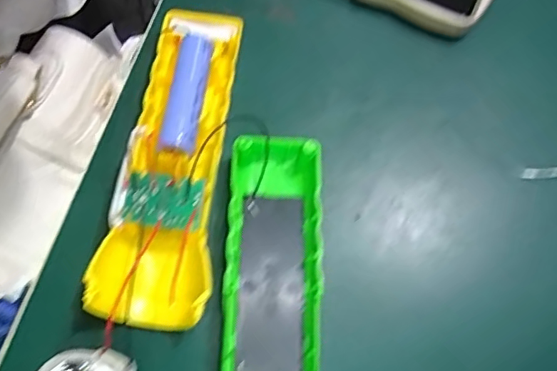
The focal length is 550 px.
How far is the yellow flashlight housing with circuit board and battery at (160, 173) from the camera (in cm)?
26.8
